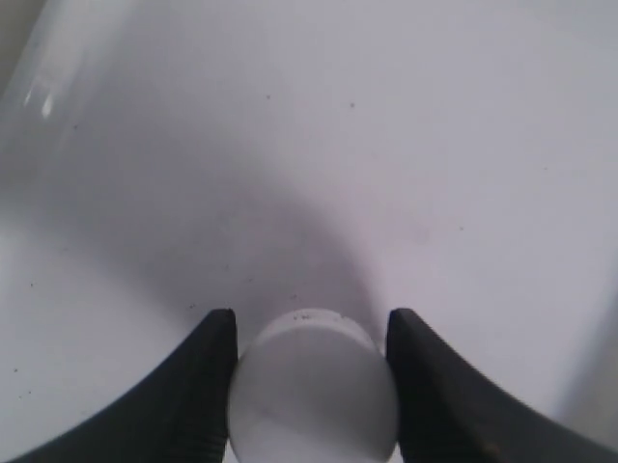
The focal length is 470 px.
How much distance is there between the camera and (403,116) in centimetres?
13.2

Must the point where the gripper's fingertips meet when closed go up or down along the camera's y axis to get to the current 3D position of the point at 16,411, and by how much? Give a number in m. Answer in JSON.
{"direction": "down", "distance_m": 0.027}

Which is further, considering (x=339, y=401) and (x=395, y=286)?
(x=395, y=286)

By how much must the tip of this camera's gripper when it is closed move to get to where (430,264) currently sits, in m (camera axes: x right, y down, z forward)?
(0.032, -0.019, 0.010)

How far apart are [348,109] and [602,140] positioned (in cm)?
6.7

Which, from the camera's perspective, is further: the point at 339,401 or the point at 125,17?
the point at 125,17

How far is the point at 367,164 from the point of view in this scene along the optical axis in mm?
133

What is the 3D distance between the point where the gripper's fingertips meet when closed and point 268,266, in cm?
2.7

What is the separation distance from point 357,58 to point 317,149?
1.10 inches

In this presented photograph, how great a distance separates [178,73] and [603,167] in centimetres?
12.0

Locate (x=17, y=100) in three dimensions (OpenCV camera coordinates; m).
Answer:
(-0.083, -0.032, 0.138)

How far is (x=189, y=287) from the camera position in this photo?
0.457 feet

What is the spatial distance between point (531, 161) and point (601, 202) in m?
0.02

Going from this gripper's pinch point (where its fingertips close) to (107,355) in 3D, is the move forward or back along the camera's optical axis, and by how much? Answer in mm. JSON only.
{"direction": "forward", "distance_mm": 22}

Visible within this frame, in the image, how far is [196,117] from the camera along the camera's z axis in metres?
0.14

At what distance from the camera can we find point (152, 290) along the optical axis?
141mm

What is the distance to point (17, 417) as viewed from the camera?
0.479ft

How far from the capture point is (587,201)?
0.13 meters

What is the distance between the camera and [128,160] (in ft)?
0.47

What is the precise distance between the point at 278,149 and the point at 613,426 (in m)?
0.11

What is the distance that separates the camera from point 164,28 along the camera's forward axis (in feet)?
0.46

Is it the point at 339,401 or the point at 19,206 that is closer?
the point at 339,401

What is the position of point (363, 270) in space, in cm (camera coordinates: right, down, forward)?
(1.6, 1.6, 13.2)

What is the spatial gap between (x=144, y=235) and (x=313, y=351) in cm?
7.0

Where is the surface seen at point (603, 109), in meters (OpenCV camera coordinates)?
(0.078, -0.027, 0.126)
